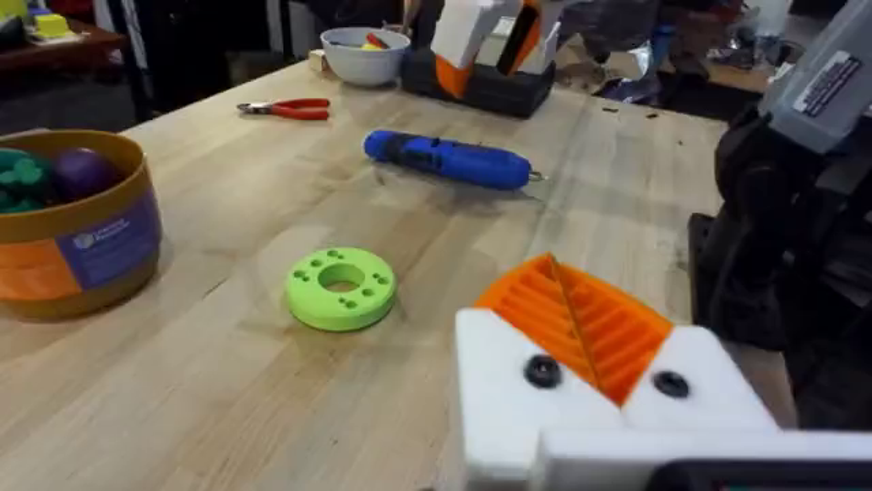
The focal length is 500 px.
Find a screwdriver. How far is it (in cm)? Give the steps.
Location: (447, 156)
Endpoints: (363, 145), (530, 174)
Size in the image = sqrt((530 - 363)^2 + (174 - 145)^2) = 169 px
Actual size: about 20.8 cm
Depth = focal length * actual size / size in the image = 500 * 20.8 / 169 = 61.5 cm
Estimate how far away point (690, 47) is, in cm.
146.1
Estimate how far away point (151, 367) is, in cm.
34.5
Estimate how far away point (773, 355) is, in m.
0.401
